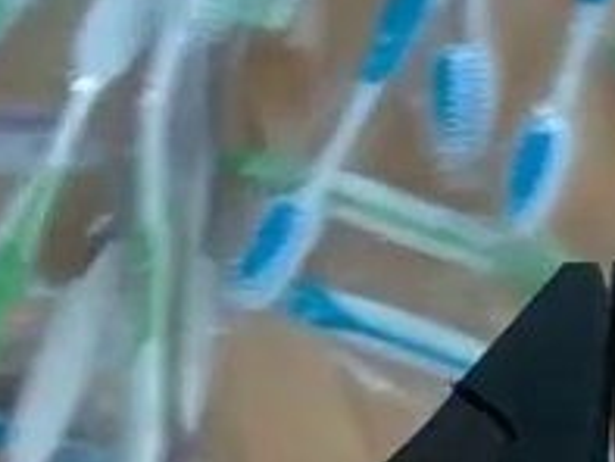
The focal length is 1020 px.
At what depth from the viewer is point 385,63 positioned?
10.68 inches

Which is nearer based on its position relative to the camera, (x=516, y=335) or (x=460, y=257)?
(x=516, y=335)

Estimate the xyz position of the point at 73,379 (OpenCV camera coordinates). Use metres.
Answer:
(-0.056, 0.036, 0.275)

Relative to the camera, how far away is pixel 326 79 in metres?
0.276

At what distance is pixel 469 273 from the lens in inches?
10.68

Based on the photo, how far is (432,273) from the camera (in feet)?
0.897

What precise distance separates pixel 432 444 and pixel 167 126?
0.706 ft

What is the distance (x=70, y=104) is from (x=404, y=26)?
8.6 centimetres

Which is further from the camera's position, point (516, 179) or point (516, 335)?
point (516, 179)

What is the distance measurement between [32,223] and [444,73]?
11.3 centimetres

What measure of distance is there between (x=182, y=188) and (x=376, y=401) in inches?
3.00

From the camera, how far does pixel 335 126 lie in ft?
0.905

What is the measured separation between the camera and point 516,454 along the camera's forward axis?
66 millimetres

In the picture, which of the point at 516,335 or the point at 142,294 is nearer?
the point at 516,335

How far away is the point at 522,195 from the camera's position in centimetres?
26.0

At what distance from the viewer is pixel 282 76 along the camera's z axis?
27.8 centimetres

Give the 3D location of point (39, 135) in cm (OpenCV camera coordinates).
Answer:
(-6.7, -2.5, 28.2)

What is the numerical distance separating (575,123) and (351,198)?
0.208 ft

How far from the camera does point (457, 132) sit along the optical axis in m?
0.267

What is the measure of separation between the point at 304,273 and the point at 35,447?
0.260ft

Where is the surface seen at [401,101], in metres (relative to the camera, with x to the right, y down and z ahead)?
(0.025, -0.035, 0.272)
